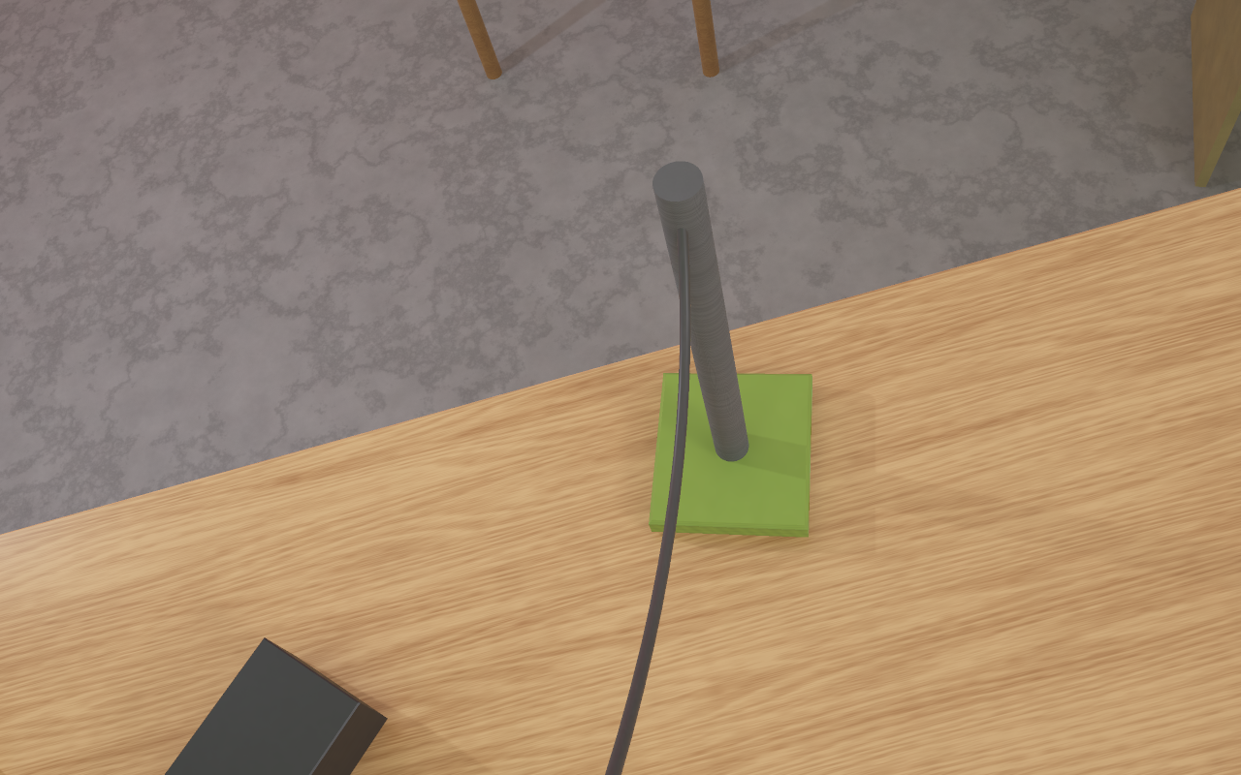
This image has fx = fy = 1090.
Under 80 centimeters from the camera, pixel (x=808, y=435)?
A: No
B: Yes
B
Under 100 centimeters from the camera, pixel (x=222, y=651)?
A: Yes
B: No
A
Under 100 centimeters from the camera, pixel (x=760, y=507)?
A: Yes
B: No
A
Under 200 centimeters from the camera, pixel (x=469, y=518)?
A: No
B: Yes
B
Under 140 centimeters from the camera, pixel (x=879, y=528)?
A: Yes
B: No
A
Under 81 centimeters from the camera, pixel (x=699, y=340)?
A: Yes
B: No
A
Distance of pixel (x=105, y=280) from the lens?
A: 479 centimeters
B: 295 centimeters
C: 182 centimeters
C
